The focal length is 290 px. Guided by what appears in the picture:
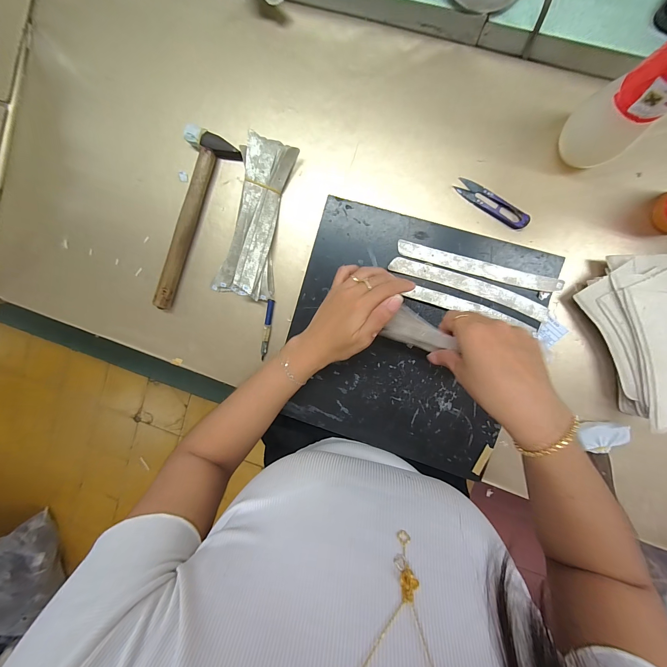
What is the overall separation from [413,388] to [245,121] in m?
0.432

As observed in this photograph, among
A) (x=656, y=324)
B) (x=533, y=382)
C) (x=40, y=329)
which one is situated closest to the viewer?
(x=533, y=382)

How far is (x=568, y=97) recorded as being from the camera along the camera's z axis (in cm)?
35.4

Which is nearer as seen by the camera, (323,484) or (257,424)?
(323,484)

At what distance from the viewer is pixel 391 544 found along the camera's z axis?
0.699 ft

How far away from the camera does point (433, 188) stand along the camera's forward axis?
0.382m

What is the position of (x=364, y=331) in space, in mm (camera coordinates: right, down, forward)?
(33, -2, 305)

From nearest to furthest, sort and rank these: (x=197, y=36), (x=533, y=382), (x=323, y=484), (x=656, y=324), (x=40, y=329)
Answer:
1. (x=533, y=382)
2. (x=323, y=484)
3. (x=656, y=324)
4. (x=197, y=36)
5. (x=40, y=329)

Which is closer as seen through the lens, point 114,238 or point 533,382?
point 533,382

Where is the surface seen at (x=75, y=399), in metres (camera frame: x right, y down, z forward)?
(-1.169, 0.300, 1.320)

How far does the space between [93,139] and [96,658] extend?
587 mm

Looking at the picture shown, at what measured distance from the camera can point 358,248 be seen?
37.9 cm

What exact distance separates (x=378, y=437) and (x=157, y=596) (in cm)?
27.9

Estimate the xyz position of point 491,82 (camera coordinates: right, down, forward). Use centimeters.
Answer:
(19.9, -31.7, 36.7)

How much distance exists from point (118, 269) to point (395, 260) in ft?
1.364

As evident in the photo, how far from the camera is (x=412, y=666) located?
6.08 inches

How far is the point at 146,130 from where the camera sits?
41.8cm

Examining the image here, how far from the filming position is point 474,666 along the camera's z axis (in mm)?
160

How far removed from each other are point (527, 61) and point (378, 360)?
41.5cm

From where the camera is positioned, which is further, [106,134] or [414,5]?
[106,134]

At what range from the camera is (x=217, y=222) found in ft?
1.387

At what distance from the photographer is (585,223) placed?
370mm

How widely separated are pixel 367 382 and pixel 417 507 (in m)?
0.173
